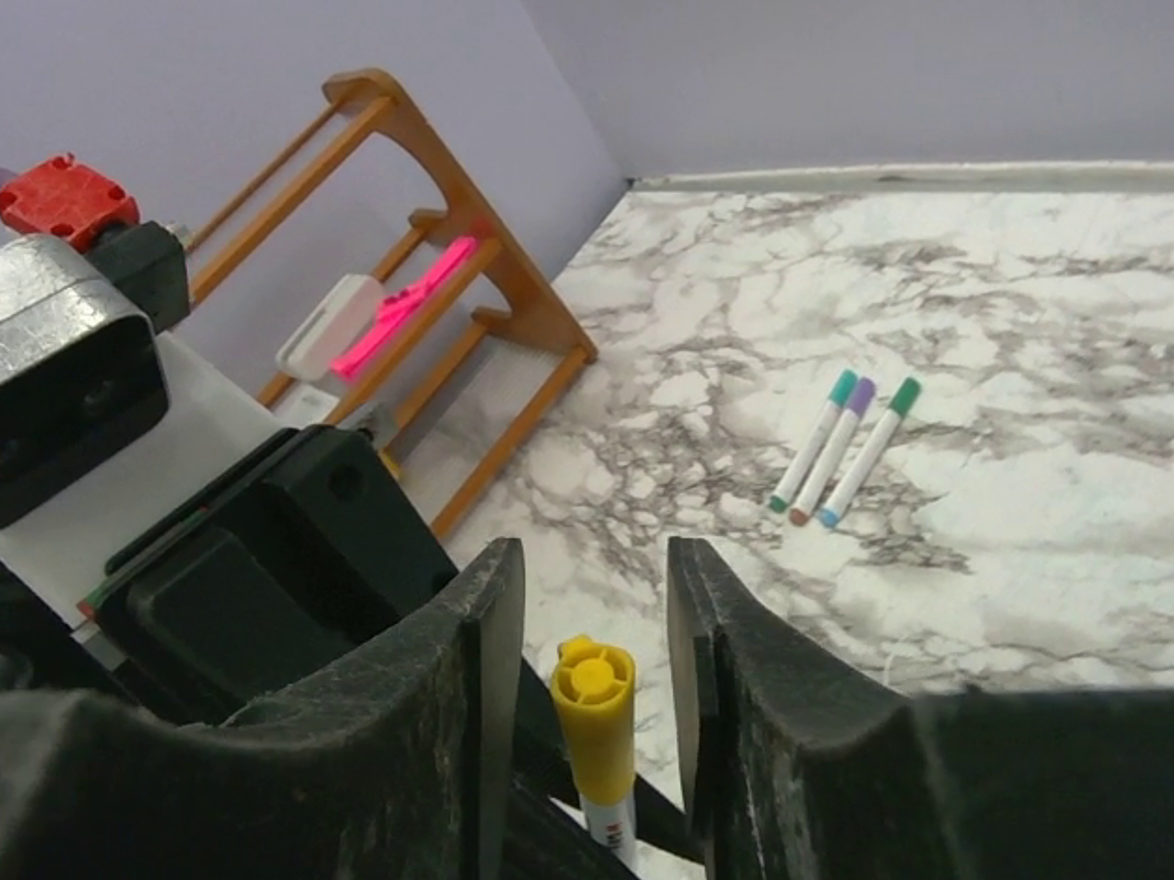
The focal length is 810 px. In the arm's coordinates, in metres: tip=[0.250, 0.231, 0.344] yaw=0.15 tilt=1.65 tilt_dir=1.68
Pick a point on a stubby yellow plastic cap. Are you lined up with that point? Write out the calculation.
Stubby yellow plastic cap: at (595, 710)
Where the gripper would land if lowered vertically: below the image
Offset right in the image ≈ 0.005 m
Offset up in the image ≈ -0.036 m (measured in the arm's xy plane; from this camera angle, the point appears above the landing spot)
Image right, in the arm's axes = (cos(yaw), sin(yaw)) = (cos(0.15), sin(0.15)) = (0.989, 0.149)
Image up, in the arm's axes = (-sin(yaw), cos(yaw)) = (-0.149, 0.989)
Move = offset right · image right + offset up · image up = 0.005 · (0.989, 0.149) + (-0.036) · (-0.149, 0.989) = (0.010, -0.035) m
Target = tip + move = (0.250, 0.231) + (0.010, -0.035) = (0.260, 0.196) m
Length of the move = √(0.010² + (-0.035)²) = 0.036 m
Lined up (within 0.02 m)? 0.036 ≥ 0.02, so no
